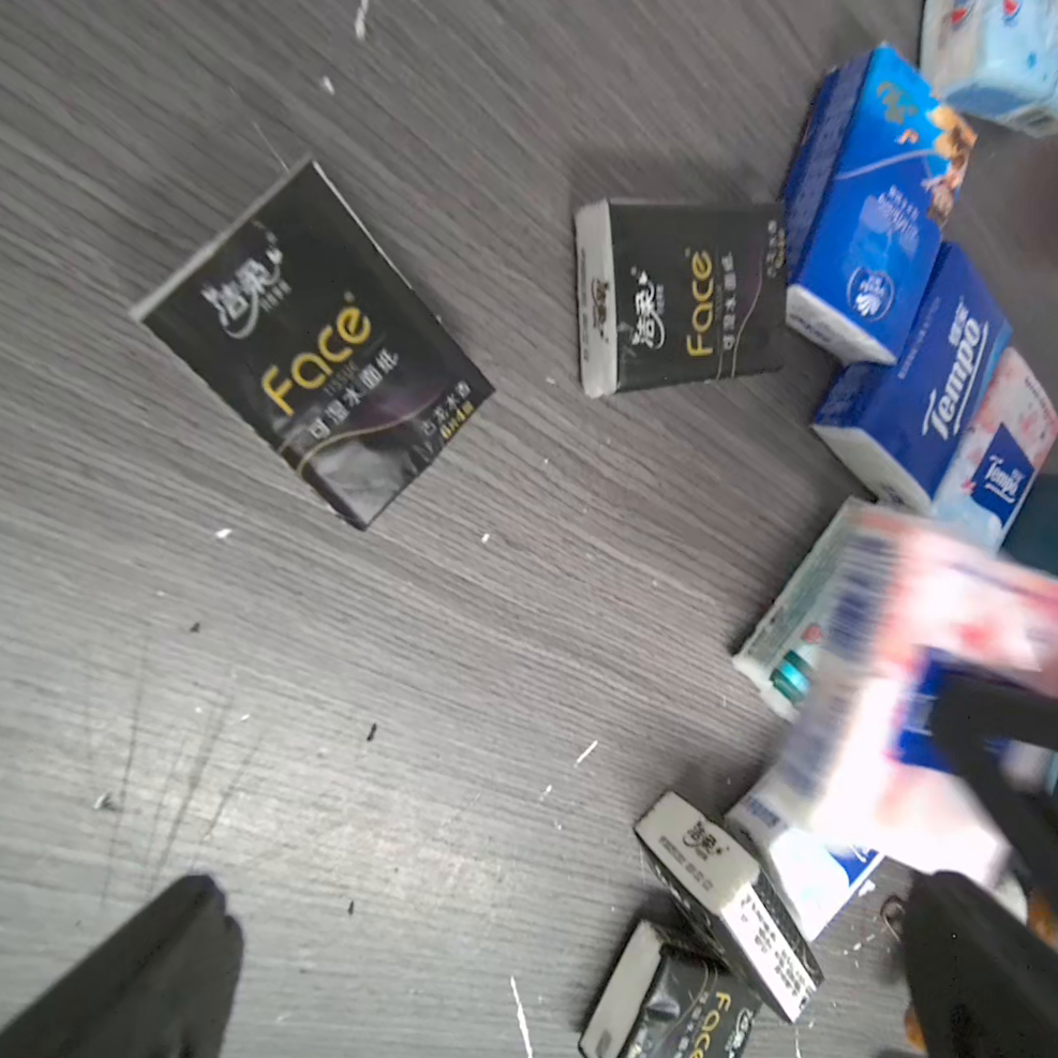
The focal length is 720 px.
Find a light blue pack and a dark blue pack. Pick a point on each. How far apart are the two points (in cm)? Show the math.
Light blue pack: at (1011, 16), depth ≈ 23.3 cm
Dark blue pack: at (872, 206), depth ≈ 21.6 cm
Gap across the image ≈ 8.4 cm
Depth gap = 23.3 - 21.6 = 1.7 cm
Distance = sqrt(gap across the image^2 + depth gap^2) = sqrt(8.4^2 + 1.7^2) = 8.6 cm
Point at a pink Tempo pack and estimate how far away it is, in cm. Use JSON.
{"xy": [1007, 455], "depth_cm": 27.3}
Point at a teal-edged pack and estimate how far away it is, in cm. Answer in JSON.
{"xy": [800, 606], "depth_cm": 25.4}
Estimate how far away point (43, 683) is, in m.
0.159
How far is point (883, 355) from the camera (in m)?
0.233
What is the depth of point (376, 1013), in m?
0.214
